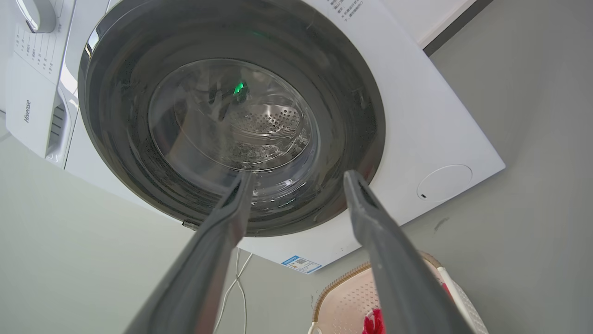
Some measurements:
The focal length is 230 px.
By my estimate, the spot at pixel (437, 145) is 41.8 cm from the camera.
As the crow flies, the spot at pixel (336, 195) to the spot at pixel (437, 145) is 20.5 cm.
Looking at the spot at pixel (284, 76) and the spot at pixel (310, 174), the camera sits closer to the spot at pixel (284, 76).
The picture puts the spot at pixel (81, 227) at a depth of 104.7 cm.
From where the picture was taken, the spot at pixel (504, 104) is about 55.0 cm away.
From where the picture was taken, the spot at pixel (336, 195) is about 43.9 cm away.
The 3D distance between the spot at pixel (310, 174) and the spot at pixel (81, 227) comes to 123.3 cm.
